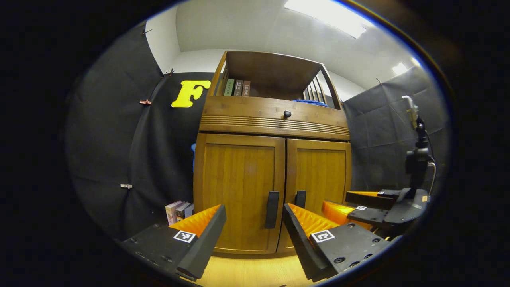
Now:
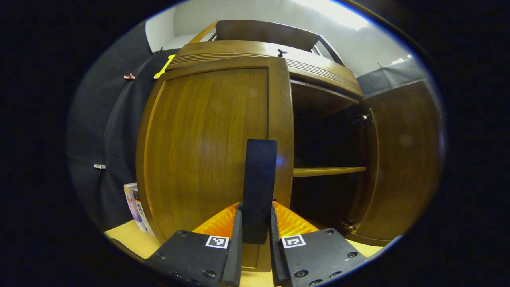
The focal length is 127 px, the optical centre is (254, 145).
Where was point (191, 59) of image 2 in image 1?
[219, 121]
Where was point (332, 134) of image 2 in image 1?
hidden
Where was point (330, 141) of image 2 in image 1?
hidden
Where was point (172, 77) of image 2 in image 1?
[211, 140]
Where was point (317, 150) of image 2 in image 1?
hidden
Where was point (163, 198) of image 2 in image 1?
hidden
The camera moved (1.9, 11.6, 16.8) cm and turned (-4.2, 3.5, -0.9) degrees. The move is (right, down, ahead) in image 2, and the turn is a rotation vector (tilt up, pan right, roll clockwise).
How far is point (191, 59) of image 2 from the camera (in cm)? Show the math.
In image 1: (219, 121)
Lens distortion: too large to triangulate
Depth by eye ≈ 20.3 cm
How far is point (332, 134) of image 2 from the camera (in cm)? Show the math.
In image 1: hidden, so can't triangulate
Depth by eye ≈ 42.0 cm
